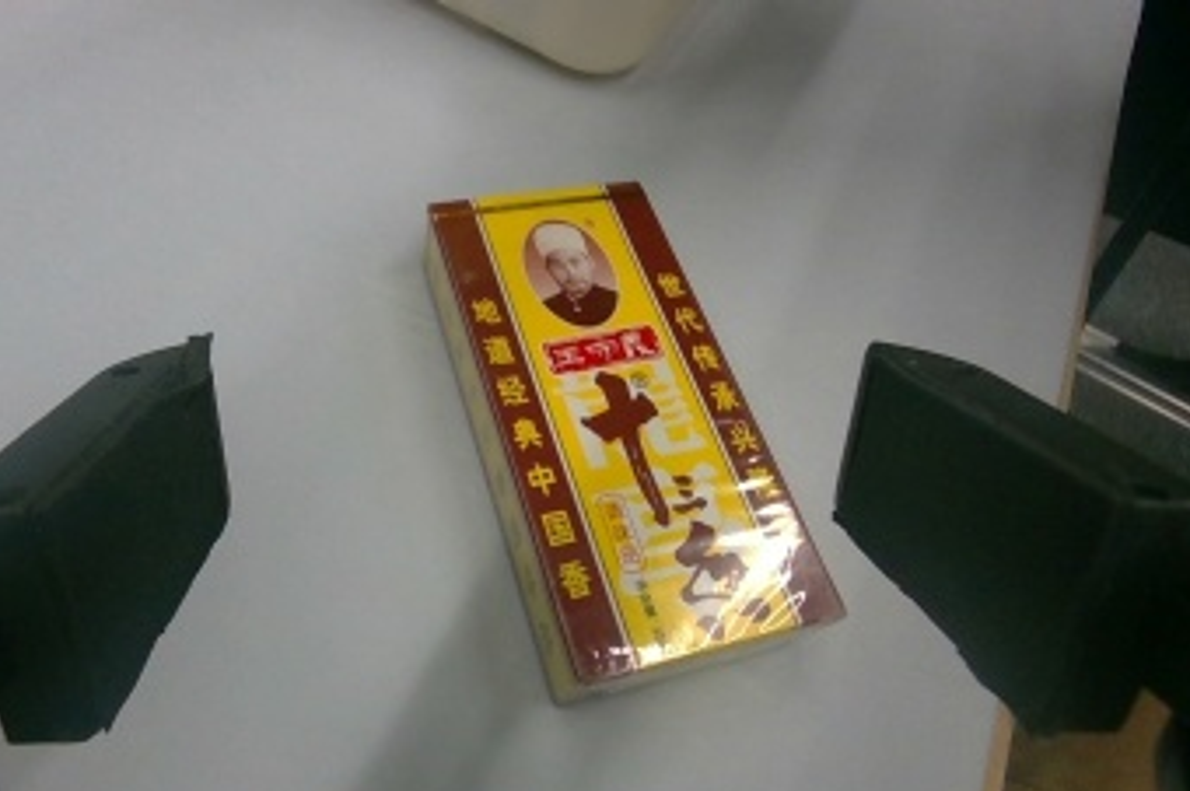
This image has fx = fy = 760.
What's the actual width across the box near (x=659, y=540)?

6.0 centimetres

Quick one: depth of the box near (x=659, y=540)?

15.3 centimetres

